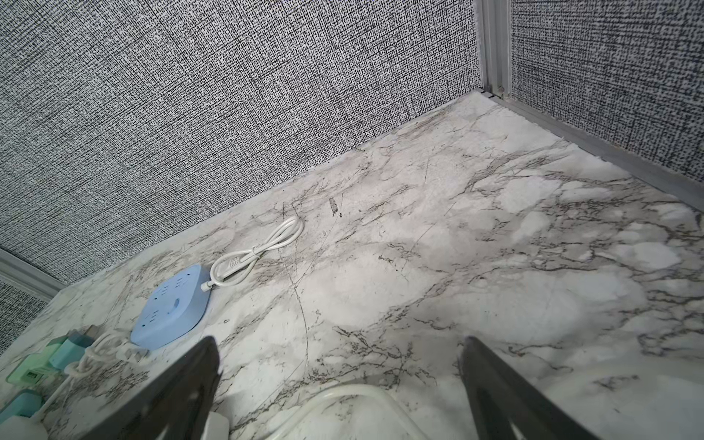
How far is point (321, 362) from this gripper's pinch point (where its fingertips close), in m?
0.155

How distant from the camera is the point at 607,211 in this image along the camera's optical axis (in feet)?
0.686

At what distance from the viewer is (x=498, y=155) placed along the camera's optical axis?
0.312 meters

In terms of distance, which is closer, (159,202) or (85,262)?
(159,202)

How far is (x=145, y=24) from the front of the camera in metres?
0.375

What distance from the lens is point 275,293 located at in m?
0.314

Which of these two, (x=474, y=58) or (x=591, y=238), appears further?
(x=474, y=58)

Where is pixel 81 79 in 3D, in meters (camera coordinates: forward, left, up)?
(0.408, 0.436, 0.208)

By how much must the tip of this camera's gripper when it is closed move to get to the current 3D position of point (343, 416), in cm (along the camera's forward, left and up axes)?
(9.5, 0.0, -9.6)

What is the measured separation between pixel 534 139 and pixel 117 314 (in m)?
0.728

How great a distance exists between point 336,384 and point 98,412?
0.329 m

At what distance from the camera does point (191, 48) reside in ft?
1.292

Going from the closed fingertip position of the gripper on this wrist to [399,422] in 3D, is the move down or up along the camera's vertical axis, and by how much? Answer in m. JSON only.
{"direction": "down", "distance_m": 0.086}

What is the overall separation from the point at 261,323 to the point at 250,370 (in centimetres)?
4.8

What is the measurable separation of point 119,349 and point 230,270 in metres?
0.198

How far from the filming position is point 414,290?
236mm

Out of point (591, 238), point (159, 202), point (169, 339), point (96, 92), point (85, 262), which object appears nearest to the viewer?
point (591, 238)

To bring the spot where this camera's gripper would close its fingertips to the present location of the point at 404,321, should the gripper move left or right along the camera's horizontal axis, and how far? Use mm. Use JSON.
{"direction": "right", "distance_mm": 55}

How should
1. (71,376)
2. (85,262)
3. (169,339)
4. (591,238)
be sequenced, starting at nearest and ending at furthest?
(591,238) → (169,339) → (71,376) → (85,262)

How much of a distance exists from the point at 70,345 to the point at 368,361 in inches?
19.72

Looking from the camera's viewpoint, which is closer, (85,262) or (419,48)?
(419,48)

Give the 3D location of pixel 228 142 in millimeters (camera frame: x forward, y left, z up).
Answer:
(480, 224, 130)

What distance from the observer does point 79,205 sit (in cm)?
54.5

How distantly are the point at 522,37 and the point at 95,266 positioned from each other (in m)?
1.033

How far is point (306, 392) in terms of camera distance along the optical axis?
0.704 ft

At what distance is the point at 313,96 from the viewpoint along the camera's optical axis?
1.452 feet

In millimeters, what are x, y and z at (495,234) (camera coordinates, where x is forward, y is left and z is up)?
(239, -149, -19)
